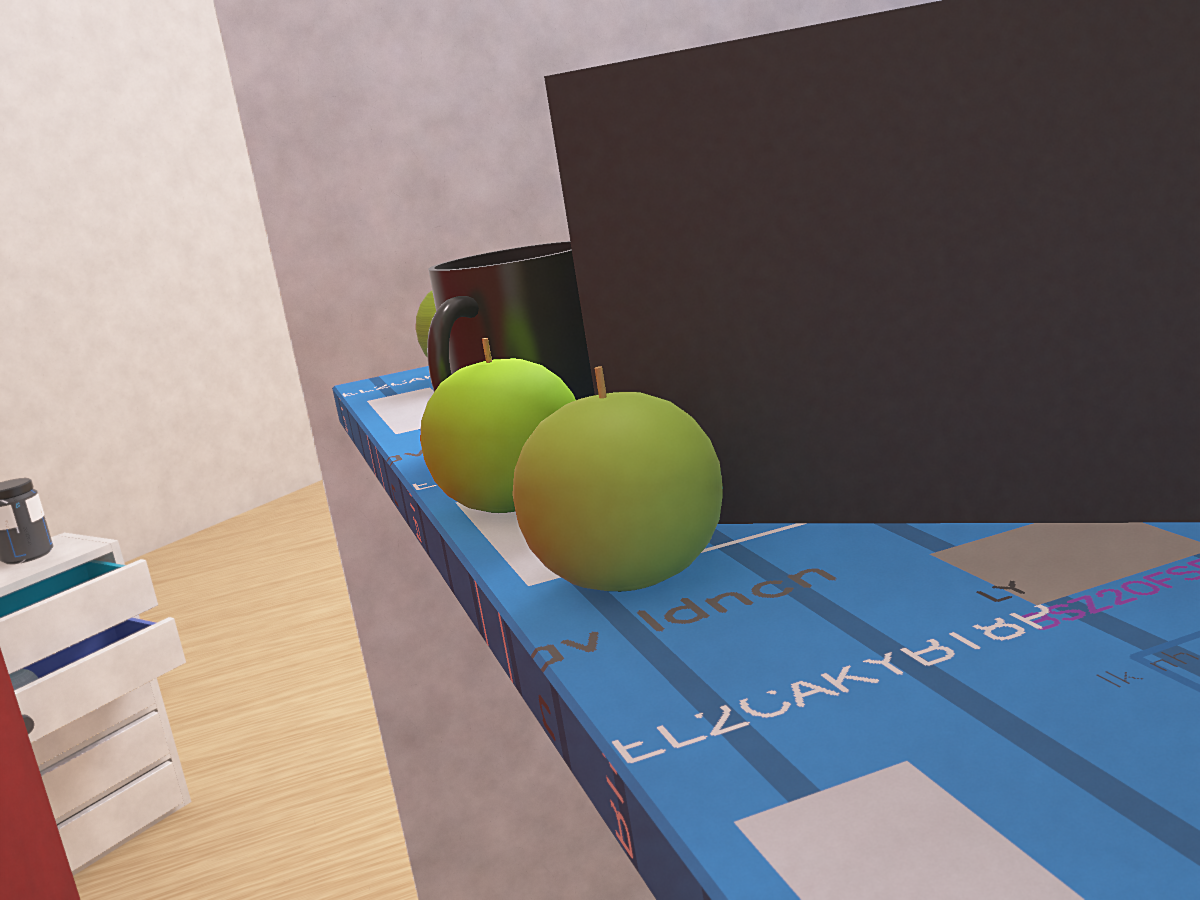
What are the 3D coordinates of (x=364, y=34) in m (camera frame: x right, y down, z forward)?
(-0.212, -0.375, 1.030)

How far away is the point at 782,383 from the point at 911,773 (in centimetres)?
17.8

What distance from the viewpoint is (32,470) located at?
2972 mm

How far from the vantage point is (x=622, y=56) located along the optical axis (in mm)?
1111

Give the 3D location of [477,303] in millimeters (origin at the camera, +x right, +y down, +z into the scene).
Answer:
(-59, -71, 550)

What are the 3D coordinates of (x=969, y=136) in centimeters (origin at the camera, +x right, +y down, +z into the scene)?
(11.5, -9.8, 35.6)

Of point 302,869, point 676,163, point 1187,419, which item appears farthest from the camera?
point 302,869

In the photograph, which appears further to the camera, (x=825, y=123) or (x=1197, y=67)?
(x=825, y=123)

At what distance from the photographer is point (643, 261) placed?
1.353 feet

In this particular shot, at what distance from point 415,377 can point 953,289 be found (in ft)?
1.73

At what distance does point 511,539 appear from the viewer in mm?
452

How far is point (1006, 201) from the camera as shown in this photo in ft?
1.17

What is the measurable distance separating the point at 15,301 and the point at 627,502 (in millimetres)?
3008

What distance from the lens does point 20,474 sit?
2.95 m

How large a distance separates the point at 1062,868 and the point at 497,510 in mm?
293

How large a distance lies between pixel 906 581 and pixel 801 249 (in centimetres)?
11.7

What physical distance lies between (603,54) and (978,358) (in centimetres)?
81.8

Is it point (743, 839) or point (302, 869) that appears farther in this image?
point (302, 869)

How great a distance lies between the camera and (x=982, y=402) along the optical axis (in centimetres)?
37.9

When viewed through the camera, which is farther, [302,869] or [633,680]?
[302,869]

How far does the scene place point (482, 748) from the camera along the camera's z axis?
47.59 inches

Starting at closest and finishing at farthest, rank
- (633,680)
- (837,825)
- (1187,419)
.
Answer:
(837,825) → (633,680) → (1187,419)

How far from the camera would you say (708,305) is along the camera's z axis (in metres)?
0.41
